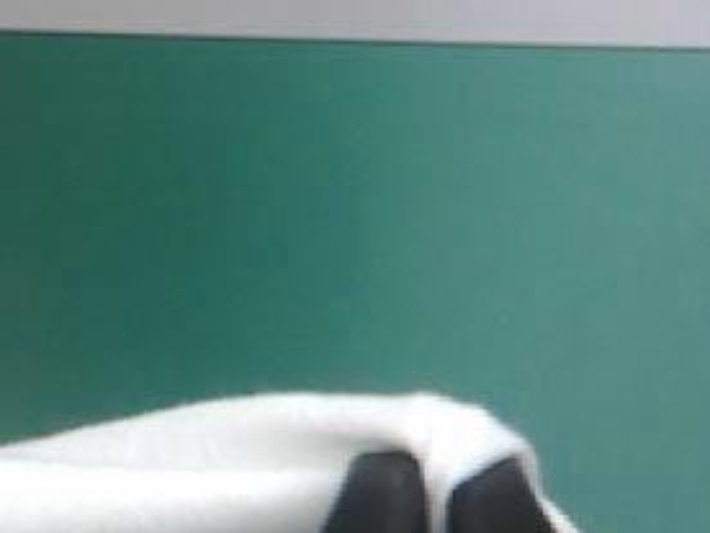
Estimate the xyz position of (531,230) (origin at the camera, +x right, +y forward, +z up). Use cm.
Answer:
(8.4, 60.1, 1.7)

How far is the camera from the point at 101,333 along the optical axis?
59.7cm

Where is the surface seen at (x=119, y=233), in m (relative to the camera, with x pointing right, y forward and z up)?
(-0.115, 0.628, 0.017)

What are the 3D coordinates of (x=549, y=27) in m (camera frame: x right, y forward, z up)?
(0.229, 1.482, 0.283)

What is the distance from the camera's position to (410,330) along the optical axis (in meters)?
0.578

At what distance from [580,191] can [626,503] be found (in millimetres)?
160

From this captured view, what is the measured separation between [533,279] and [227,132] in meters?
0.181

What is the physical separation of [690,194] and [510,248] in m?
0.091

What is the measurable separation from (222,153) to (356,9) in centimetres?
93.7

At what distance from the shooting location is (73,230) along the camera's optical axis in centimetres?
63.2

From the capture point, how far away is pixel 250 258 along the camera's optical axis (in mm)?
610

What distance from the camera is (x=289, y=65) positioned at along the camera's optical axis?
67.8 cm

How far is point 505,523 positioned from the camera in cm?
10.1

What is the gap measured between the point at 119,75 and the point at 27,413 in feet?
0.663

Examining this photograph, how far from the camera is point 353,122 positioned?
0.651 meters

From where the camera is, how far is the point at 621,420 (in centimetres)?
54.1

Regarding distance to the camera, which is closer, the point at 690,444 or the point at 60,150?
the point at 690,444

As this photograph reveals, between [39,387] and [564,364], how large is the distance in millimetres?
236

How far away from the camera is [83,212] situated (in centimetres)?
63.8
